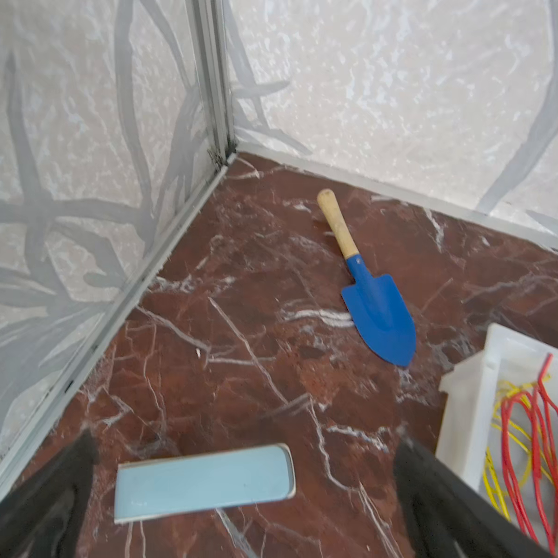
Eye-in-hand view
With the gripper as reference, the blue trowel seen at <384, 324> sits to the right.
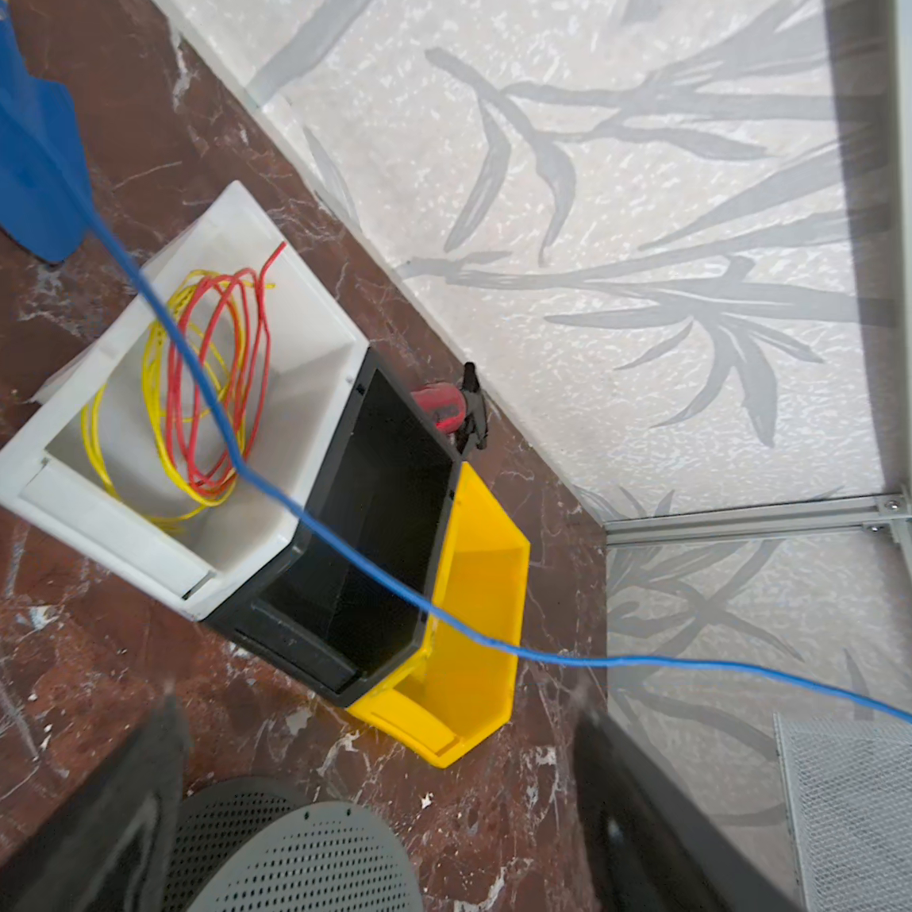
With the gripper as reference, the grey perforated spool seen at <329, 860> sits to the left.
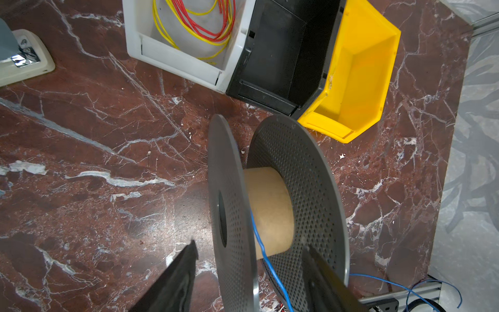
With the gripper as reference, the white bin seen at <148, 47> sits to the left.
